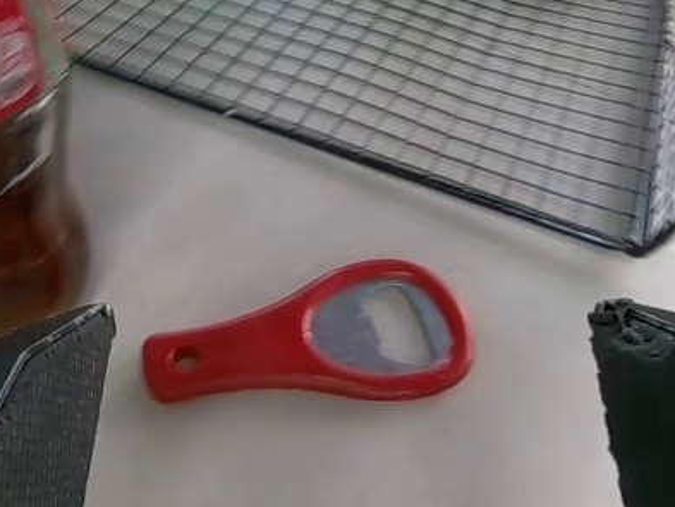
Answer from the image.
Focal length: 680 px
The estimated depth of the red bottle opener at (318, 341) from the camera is 7.3 in.
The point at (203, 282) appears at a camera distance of 7.7 in.
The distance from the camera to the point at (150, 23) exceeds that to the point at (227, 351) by 3.7 in.
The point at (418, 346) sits 7.5 in from the camera.
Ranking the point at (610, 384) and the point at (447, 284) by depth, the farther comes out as the point at (447, 284).
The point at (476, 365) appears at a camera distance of 7.5 in.
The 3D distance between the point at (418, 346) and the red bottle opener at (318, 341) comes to 1.1 in.
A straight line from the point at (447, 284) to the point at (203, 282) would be 2.8 in long.
